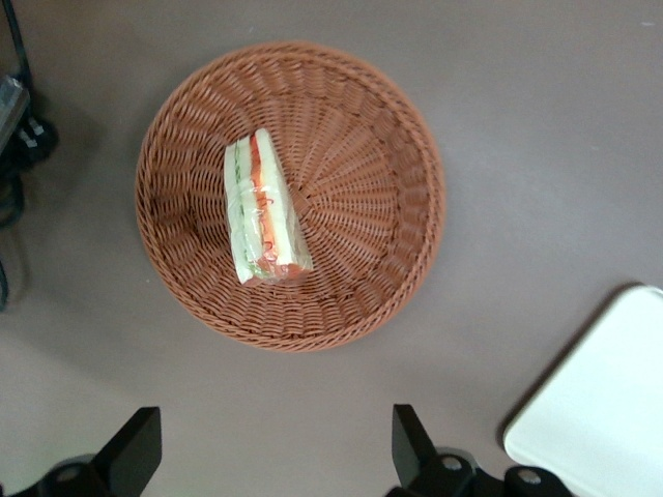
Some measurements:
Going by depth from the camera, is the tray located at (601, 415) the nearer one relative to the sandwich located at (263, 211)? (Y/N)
N

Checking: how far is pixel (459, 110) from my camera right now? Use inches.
15.9 inches

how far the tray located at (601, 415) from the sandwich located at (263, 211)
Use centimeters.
47.4 centimeters

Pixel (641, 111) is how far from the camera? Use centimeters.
40.2 centimeters

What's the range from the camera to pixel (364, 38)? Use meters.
0.388 meters

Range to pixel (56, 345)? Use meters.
0.473 meters

